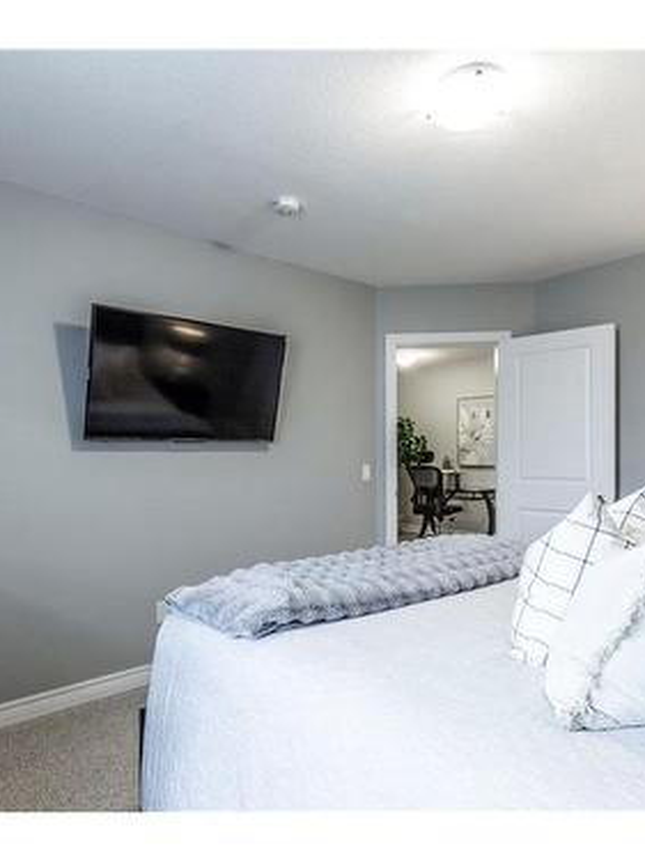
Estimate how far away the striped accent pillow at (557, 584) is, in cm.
130.8
